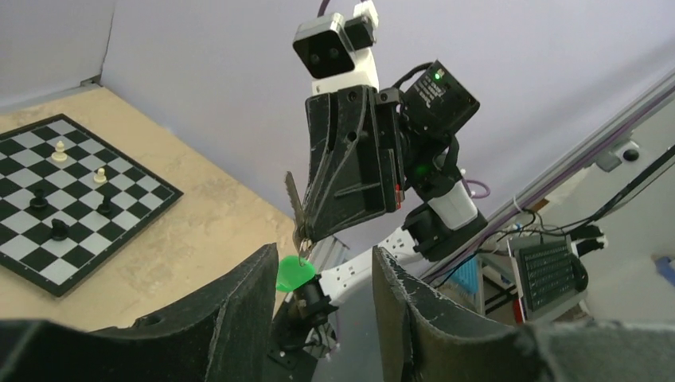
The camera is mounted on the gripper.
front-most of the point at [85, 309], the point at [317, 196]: The point at [317, 196]
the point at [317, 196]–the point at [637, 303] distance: 3.05 meters
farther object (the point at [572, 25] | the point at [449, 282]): The point at [449, 282]
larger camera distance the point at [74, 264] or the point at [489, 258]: The point at [489, 258]
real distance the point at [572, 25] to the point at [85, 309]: 0.96 meters
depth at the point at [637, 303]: 2.35 meters
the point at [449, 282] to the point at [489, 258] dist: 0.28 meters
